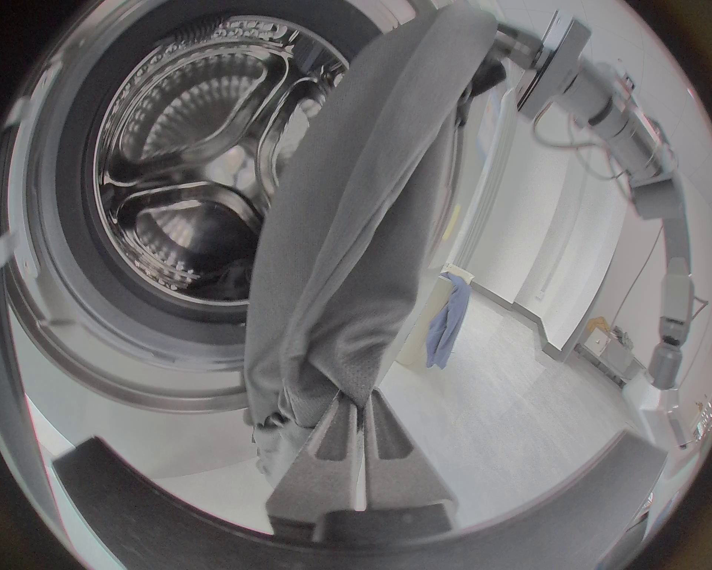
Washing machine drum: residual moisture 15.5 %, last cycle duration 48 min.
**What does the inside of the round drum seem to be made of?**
Shiny metal, likely stainless steel

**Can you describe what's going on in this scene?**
A gripper is holding a piece of grey fabric in front of the open drum of a washing machine. Another robot arm reaches in from the right and seems to be at the top of the fabric. In the background, a blue cloth hangs over the edge of a pale container on a light floor.

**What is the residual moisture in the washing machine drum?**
The residual moisture in the drum is 15.5 %.

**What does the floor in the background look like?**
Pale grey and smooth

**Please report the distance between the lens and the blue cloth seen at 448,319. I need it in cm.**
50.6 centimetres

